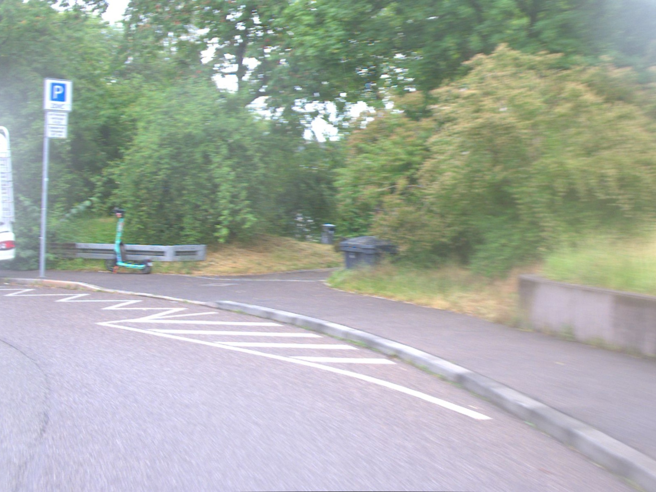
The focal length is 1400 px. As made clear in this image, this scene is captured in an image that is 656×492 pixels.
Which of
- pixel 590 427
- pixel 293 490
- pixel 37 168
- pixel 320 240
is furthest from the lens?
pixel 320 240

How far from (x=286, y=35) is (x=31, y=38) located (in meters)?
5.90

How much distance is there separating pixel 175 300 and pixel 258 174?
6.78m

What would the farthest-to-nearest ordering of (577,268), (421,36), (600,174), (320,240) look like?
(320,240), (421,36), (600,174), (577,268)

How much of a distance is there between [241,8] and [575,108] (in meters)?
13.1

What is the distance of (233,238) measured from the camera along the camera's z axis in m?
28.8

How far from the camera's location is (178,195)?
93.1ft

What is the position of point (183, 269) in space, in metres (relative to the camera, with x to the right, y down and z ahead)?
(-2.74, 0.44, 26.66)

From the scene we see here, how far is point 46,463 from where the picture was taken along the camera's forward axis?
8883 mm

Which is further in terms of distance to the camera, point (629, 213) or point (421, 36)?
point (421, 36)

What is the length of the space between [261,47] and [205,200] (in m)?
4.08

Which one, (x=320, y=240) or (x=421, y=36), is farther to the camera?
(x=320, y=240)

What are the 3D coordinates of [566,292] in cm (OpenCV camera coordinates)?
(250, 48, 1467)

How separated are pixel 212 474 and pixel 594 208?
10.9 metres

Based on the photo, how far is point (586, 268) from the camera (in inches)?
591

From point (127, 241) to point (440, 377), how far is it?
15.5m

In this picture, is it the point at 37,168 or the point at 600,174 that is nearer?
the point at 600,174

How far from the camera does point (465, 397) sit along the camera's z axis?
11043mm

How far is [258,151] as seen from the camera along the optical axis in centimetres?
2858

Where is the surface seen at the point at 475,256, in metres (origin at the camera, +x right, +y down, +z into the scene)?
(2.27, 0.17, 21.58)

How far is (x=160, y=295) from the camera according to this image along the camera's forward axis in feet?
74.0

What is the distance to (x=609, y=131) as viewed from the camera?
1791cm

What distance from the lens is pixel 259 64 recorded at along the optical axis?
107 feet
